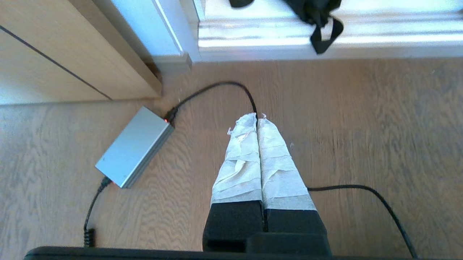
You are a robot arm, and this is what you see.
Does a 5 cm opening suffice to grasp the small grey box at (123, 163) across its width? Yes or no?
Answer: No
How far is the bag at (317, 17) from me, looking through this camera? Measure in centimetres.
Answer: Approximately 65.3 cm
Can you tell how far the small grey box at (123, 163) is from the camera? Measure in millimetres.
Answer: Approximately 655 mm
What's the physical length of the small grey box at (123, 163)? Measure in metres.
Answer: Approximately 0.218 m
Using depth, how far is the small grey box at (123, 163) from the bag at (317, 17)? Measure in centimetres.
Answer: Approximately 68.0 cm
